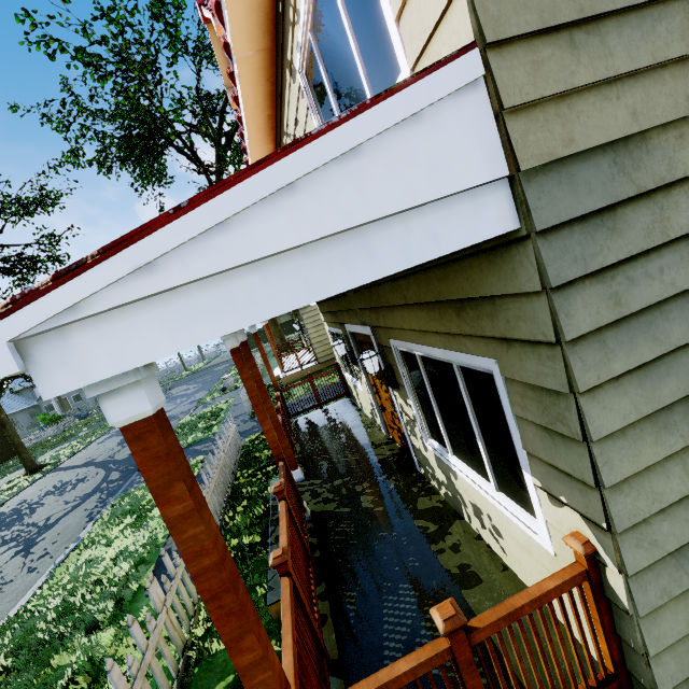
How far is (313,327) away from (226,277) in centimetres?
1520

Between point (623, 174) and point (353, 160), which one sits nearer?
point (353, 160)

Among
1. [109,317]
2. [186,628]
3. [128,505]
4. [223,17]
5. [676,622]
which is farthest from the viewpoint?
[128,505]

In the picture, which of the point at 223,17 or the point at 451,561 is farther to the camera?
the point at 223,17

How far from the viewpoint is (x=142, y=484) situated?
33.8ft

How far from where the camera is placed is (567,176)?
1.48 metres

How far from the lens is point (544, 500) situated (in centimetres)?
215

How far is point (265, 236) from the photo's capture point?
127 cm

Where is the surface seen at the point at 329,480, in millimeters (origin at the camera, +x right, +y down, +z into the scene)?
(-237, 2222, 5621)

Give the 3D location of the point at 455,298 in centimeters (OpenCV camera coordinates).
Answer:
(72, -30, 223)

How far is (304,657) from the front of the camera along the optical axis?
7.51ft

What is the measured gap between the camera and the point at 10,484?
1694cm

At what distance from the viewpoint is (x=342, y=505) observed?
15.9 ft

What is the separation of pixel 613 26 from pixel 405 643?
402 cm

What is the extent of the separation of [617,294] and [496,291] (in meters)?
0.51

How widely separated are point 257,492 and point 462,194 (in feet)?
23.0

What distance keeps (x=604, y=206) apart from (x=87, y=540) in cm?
1081

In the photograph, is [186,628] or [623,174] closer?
[623,174]

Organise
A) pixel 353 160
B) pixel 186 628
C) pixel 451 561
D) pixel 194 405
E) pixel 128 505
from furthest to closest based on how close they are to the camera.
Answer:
1. pixel 194 405
2. pixel 128 505
3. pixel 186 628
4. pixel 451 561
5. pixel 353 160

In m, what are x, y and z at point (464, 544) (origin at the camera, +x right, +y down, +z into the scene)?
(1.21, 2.02, 3.49)

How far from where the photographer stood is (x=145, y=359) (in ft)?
4.06

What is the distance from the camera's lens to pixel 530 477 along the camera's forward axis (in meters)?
2.18

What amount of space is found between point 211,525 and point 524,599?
1677 mm
